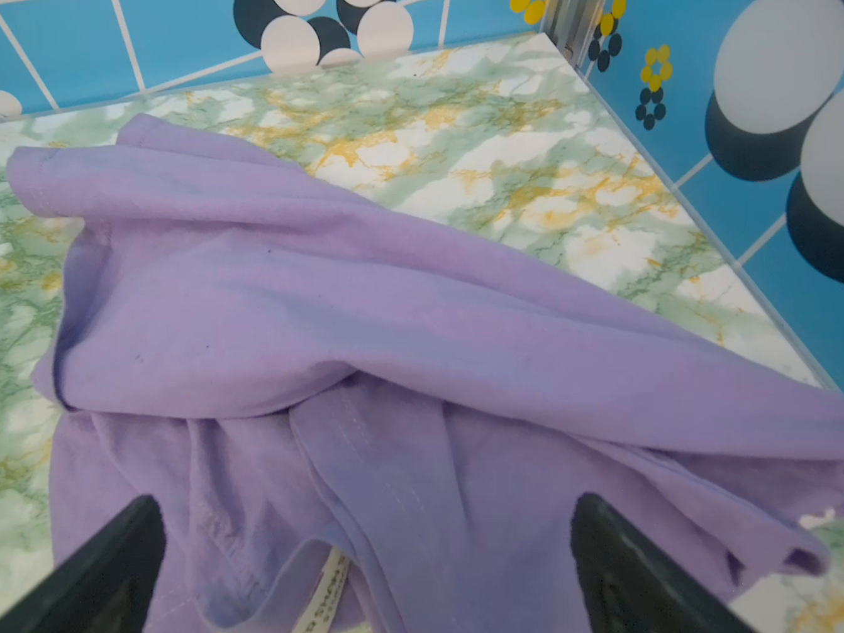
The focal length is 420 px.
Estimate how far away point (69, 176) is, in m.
0.26
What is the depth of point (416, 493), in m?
0.15
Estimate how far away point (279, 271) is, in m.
0.20
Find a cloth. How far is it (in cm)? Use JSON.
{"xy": [316, 366], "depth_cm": 15.8}
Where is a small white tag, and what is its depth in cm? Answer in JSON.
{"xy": [312, 625], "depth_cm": 14.2}
